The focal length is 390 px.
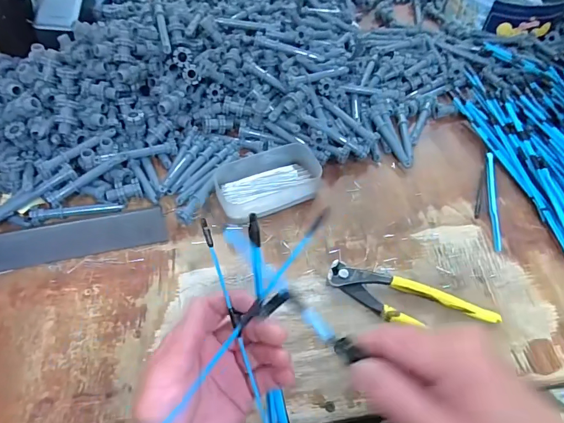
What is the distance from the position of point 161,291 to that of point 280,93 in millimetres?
305

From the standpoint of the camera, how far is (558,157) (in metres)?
0.49

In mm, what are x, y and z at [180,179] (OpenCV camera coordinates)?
(-121, -38, 467)

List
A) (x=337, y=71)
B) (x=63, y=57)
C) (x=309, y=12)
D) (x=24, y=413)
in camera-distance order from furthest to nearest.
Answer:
(x=309, y=12) > (x=337, y=71) > (x=63, y=57) > (x=24, y=413)

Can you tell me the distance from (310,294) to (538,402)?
0.719 feet

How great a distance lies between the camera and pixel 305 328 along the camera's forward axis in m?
0.38

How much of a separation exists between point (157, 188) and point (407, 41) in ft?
1.50

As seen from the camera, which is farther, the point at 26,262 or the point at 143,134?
the point at 143,134

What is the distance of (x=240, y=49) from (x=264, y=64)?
3.8 centimetres

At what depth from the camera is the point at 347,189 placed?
48.1cm

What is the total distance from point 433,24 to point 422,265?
0.55 metres

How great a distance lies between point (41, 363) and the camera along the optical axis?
34.4 cm

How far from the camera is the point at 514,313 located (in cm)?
39.3

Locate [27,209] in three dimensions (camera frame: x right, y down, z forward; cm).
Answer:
(-27.4, -0.2, 42.0)

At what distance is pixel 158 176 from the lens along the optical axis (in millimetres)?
471

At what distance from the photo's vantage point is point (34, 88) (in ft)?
1.55

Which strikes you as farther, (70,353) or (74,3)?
(74,3)

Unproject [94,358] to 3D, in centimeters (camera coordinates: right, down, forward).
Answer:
(-16.7, 13.1, 34.8)

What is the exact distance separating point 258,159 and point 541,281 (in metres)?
0.34

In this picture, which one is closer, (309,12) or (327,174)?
(327,174)

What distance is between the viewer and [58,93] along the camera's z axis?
1.532 ft

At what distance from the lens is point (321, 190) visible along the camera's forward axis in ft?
1.57

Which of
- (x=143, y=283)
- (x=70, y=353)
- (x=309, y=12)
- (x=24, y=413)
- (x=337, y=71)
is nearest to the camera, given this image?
(x=24, y=413)
